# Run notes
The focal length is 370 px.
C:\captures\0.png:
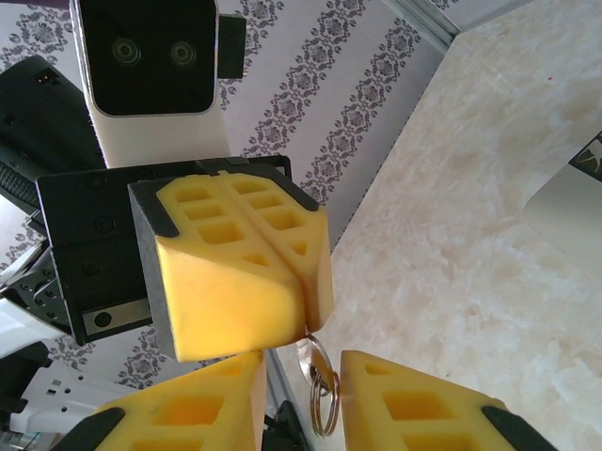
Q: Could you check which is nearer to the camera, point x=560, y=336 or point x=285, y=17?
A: point x=560, y=336
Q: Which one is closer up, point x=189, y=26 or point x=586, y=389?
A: point x=189, y=26
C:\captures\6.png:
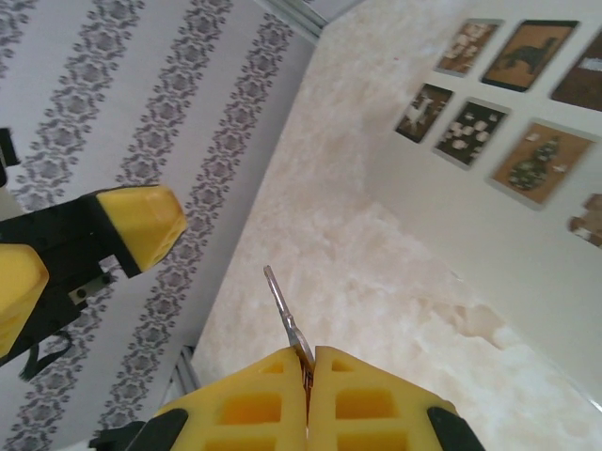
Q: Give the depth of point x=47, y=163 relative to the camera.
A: around 24.2 inches
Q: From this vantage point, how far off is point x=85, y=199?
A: around 9.5 inches
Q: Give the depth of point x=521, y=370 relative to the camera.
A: around 8.9 inches
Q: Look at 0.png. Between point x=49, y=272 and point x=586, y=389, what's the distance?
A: around 14.4 inches
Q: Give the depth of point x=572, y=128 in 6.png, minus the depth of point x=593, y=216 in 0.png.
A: -2.5 inches
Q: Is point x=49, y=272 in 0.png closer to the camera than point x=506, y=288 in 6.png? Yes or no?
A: no
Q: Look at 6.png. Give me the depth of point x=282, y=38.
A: around 30.4 inches
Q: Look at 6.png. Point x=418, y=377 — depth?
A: around 11.3 inches
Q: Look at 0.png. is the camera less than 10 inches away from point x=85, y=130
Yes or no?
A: yes
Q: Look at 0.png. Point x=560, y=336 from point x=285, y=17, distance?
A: around 26.3 inches
